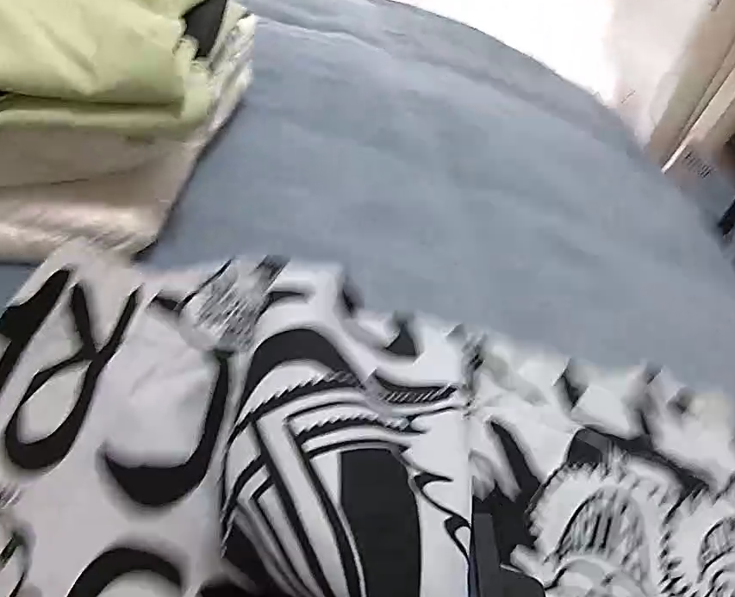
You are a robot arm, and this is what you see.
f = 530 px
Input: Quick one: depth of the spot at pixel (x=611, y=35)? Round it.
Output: Approximately 99 cm.
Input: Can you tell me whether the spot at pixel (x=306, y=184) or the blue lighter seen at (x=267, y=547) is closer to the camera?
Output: I don't see any blue lighter in this image.
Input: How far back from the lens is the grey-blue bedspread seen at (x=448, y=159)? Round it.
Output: Approximately 49 cm.
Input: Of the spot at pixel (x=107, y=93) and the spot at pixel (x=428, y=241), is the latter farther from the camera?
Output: Yes.
